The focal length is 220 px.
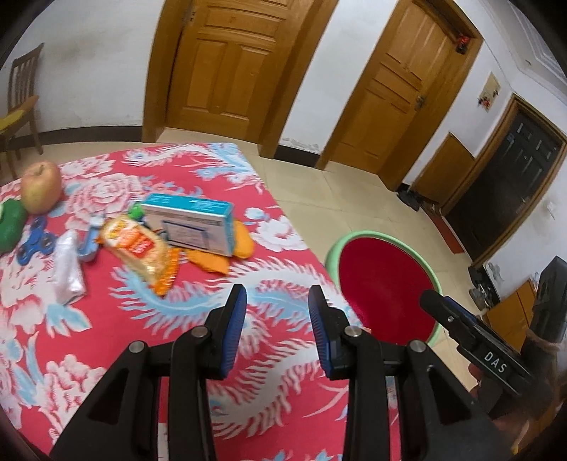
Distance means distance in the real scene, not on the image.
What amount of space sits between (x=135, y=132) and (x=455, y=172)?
10.096ft

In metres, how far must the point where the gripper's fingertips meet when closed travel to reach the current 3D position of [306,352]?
0.092

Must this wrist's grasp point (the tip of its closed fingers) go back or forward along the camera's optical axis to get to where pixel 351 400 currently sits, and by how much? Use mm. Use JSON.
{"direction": "back", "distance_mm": 82}

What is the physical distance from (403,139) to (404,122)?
0.188m

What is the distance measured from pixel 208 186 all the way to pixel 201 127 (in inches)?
58.96

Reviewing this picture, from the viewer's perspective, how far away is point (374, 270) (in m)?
0.438

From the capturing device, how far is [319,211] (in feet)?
4.304

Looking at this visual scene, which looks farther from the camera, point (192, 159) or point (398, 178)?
point (398, 178)

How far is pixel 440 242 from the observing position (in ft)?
5.654

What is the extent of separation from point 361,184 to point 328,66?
3.474ft

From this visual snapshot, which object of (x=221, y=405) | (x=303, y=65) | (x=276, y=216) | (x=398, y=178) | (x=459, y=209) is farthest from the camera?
(x=459, y=209)

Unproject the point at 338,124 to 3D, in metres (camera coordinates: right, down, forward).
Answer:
(0.417, -0.801, 1.401)

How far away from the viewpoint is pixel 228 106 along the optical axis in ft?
4.568

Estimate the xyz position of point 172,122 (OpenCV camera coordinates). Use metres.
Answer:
(-0.848, -0.875, 1.386)

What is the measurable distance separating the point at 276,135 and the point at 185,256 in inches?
55.00

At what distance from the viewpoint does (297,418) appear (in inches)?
5.25

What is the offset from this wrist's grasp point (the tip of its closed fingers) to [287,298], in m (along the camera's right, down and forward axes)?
(0.007, 0.029, 0.082)

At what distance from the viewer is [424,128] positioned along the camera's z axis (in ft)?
5.001

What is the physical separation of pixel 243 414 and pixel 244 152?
1.570 meters

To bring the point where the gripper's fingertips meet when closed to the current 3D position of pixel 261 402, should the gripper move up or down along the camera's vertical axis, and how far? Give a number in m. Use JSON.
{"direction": "down", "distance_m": 0.100}

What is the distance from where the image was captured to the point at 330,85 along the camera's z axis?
116.0cm

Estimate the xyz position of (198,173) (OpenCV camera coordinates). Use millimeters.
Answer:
(-123, -92, 301)

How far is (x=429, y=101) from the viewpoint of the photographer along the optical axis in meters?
1.383

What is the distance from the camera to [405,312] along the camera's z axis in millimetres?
388

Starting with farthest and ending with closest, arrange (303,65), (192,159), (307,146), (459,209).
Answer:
(459,209), (307,146), (303,65), (192,159)

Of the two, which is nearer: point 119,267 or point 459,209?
point 119,267
